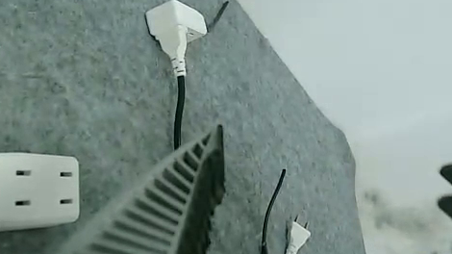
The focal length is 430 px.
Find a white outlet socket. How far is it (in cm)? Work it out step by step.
Location: (20, 190)
Endpoints: (21, 152), (21, 229)
Size in pixels = 229 - 152 = 77 px
Actual size ~ 3.0 cm
Depth = focal length * actual size / size in pixels = 430 * 3.0 / 77 = 16.8 cm
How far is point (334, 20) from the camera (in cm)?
57.4
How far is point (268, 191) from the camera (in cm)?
43.9
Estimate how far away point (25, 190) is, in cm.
17.7
